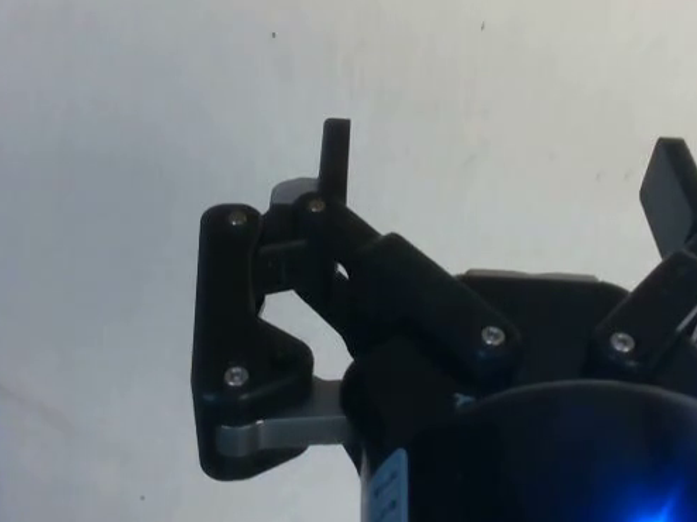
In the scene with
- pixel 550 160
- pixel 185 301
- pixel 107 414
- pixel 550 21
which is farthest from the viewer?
pixel 107 414

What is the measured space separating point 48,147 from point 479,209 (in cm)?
26.9

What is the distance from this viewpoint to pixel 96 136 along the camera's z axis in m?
0.53

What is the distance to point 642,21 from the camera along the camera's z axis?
0.47 m

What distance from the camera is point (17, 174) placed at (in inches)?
21.50

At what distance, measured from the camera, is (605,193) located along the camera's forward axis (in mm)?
531

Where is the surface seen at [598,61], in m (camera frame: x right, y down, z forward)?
(0.142, -0.113, 0.486)

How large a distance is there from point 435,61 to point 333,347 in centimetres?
22.0

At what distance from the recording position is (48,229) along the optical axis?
566mm

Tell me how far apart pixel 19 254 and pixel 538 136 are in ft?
1.13

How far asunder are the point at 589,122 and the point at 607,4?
0.224ft

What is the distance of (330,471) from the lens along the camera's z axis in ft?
2.21

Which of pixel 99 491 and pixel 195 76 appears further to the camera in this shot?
pixel 99 491

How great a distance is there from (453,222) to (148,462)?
1.041 feet

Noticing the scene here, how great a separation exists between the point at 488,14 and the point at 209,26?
156 millimetres

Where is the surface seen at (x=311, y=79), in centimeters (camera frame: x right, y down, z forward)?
(-2.2, -10.6, 50.2)

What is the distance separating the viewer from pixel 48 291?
59.3 cm

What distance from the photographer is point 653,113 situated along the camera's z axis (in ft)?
1.64

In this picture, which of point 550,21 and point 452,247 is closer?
point 550,21

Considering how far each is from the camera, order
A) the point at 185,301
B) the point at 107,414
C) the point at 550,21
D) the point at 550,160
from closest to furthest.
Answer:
the point at 550,21 → the point at 550,160 → the point at 185,301 → the point at 107,414

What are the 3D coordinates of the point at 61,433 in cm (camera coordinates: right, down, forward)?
(-22.0, 13.3, 66.6)

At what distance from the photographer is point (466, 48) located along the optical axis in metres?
0.49
